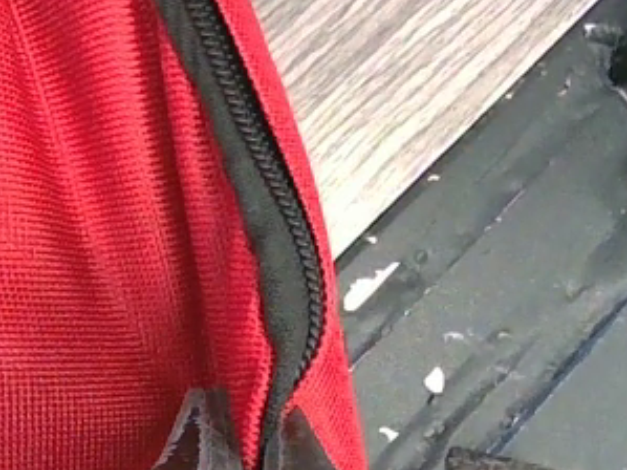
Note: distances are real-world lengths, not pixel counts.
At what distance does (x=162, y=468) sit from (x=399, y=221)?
109mm

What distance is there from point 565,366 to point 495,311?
0.075 ft

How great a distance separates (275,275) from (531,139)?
0.342ft

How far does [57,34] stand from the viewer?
0.524ft

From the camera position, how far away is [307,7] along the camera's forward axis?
20.2 cm

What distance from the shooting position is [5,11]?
16.3cm

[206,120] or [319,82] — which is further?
[319,82]

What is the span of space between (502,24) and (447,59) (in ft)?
0.061

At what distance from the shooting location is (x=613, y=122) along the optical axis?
0.729ft

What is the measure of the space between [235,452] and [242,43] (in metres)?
0.068

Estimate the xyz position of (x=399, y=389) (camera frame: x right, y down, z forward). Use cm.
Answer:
(2.0, 3.7, 19.4)

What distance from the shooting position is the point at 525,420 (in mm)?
200

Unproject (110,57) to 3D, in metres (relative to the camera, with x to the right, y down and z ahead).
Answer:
(-0.038, -0.032, 0.154)

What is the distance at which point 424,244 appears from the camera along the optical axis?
0.202m

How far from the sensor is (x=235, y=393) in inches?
5.21

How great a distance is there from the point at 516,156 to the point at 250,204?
96 mm

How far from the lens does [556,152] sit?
216 millimetres

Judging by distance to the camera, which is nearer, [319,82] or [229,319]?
[229,319]

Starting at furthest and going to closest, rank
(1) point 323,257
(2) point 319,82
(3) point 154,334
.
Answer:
(2) point 319,82 → (3) point 154,334 → (1) point 323,257

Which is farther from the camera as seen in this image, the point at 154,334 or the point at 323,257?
the point at 154,334

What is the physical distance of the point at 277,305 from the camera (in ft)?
0.442

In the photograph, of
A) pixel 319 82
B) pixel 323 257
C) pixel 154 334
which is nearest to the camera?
pixel 323 257

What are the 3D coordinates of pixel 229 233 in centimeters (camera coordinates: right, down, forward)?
(-1.5, 0.0, 14.5)
